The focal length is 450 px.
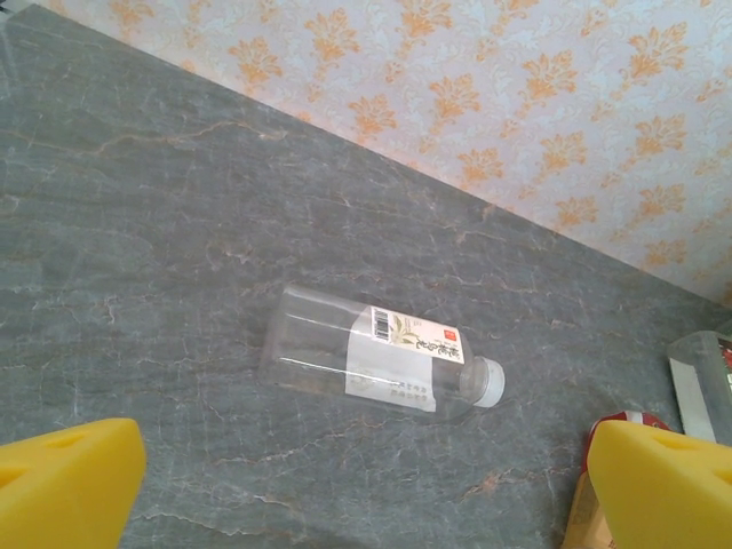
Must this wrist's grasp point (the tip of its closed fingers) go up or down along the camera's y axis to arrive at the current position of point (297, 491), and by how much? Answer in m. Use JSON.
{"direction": "down", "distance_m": 0.111}

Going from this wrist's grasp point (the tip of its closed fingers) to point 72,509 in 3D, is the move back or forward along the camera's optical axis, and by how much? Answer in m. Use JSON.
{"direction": "back", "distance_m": 0.022}

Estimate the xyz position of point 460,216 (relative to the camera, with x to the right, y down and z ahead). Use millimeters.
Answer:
(118, -70, 532)

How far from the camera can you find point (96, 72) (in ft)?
1.46

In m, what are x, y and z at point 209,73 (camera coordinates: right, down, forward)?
(-0.170, -0.228, 0.505)

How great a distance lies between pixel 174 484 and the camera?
0.28 m

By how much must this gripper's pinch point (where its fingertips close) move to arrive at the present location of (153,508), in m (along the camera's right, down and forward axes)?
(-0.125, 0.105, 0.174)

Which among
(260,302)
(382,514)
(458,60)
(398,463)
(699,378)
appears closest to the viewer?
(382,514)

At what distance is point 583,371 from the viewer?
468 mm

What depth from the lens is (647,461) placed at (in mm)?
78

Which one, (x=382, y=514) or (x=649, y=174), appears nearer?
(x=382, y=514)

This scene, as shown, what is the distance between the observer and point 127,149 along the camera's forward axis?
407mm

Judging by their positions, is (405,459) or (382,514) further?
(405,459)

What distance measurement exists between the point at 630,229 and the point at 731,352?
18.3 cm

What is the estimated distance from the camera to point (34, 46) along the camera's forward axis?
43.3 centimetres

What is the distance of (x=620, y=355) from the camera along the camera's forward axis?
504 mm

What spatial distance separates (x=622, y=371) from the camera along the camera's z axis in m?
0.49

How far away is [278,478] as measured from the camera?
0.992ft

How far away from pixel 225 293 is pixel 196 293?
0.02 meters

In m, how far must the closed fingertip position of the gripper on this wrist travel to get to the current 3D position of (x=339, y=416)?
0.26

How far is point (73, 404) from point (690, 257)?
0.70 m

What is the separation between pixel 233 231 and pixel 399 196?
20.0 centimetres

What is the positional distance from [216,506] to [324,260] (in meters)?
0.22

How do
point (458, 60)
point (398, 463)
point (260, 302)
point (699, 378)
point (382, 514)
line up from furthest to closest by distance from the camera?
point (699, 378) → point (458, 60) → point (260, 302) → point (398, 463) → point (382, 514)

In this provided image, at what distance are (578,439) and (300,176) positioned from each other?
0.37m

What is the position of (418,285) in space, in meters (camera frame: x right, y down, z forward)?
(0.057, 0.010, 0.446)

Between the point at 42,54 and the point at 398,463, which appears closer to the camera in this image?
the point at 398,463
